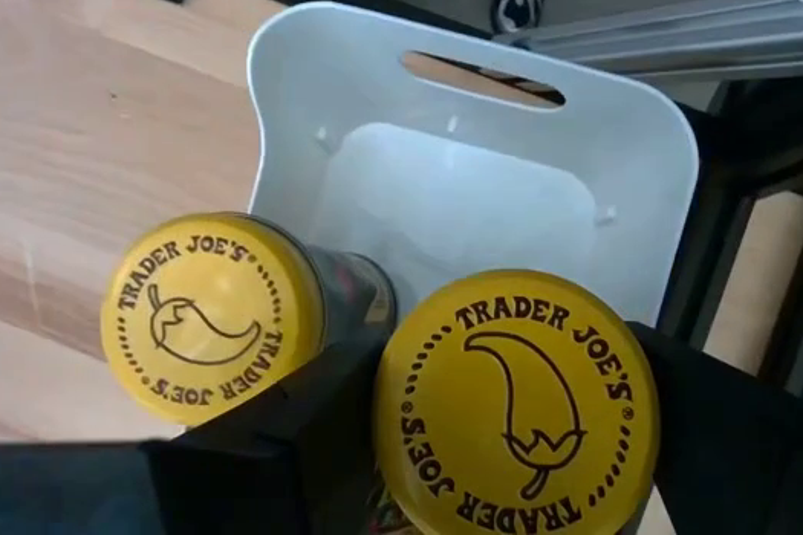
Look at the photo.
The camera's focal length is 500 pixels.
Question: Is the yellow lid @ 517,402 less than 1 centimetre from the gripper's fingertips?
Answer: no

